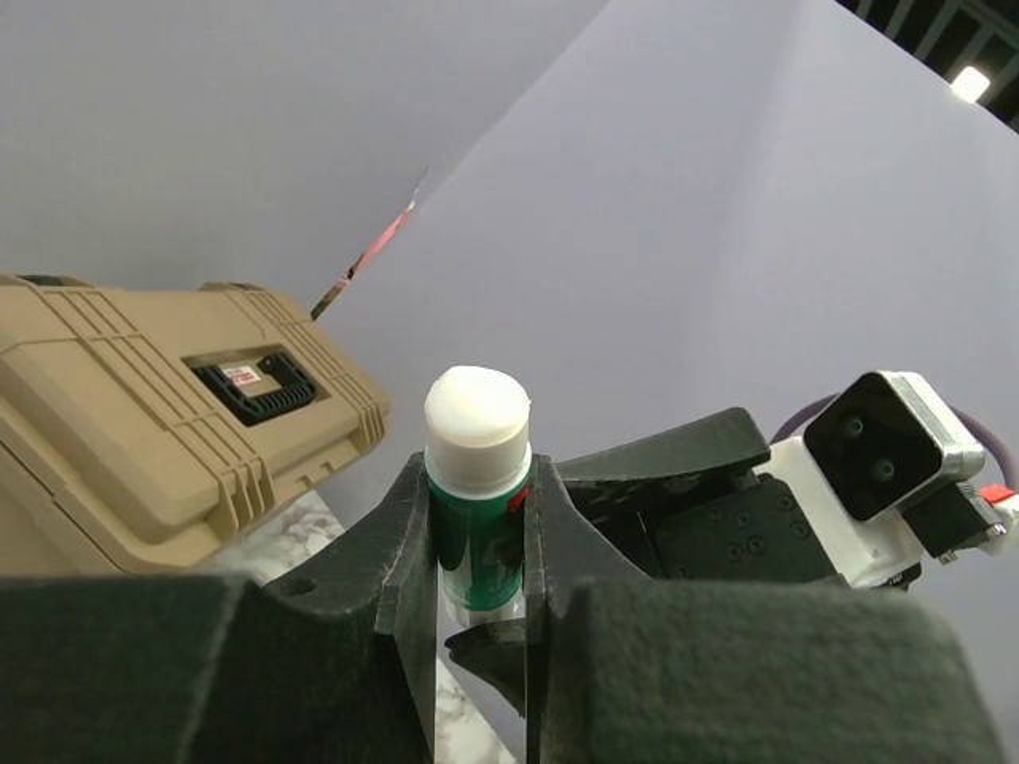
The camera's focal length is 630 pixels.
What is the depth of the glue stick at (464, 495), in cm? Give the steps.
Real span ≈ 1.7 cm
Opposite edges: (432, 495), (524, 495)
Span in the image = 524 - 432 = 92 px
Distance = focal length · real span / span in the image = 630 · 1.7 / 92 = 11.6 cm
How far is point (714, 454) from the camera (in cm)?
21.4
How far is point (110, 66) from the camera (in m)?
0.503
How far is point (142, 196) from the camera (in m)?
0.616
